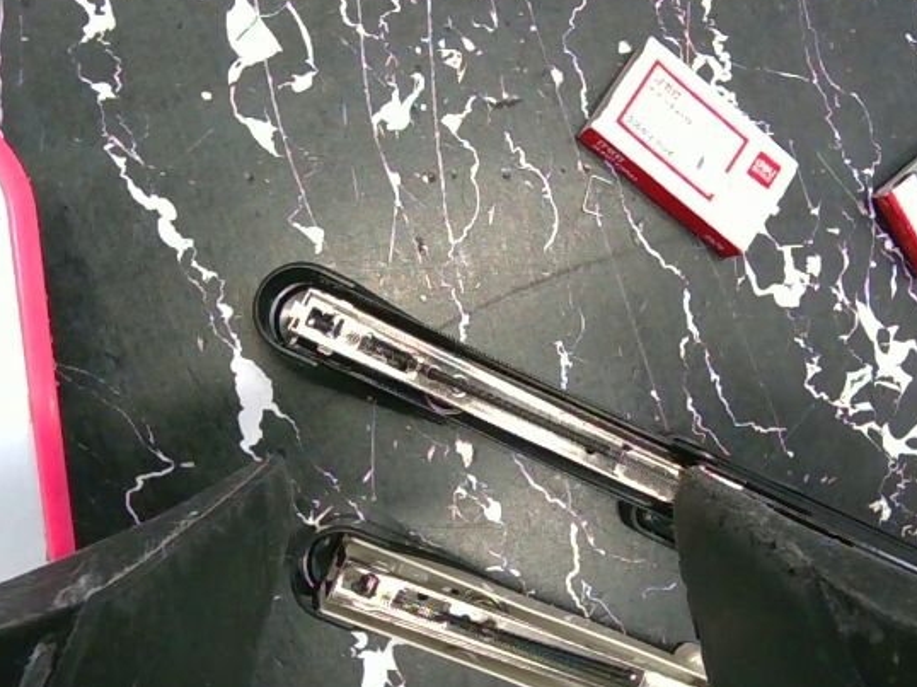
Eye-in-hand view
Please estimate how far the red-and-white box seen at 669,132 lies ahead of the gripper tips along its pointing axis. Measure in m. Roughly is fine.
I'd say 0.14 meters.
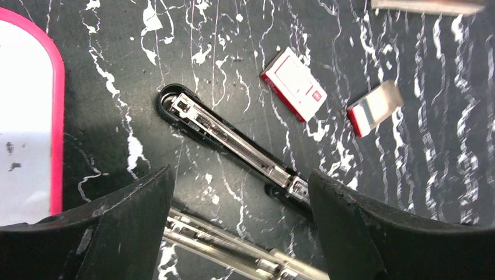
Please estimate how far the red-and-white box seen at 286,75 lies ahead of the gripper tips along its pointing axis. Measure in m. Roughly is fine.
I'd say 0.13 meters.
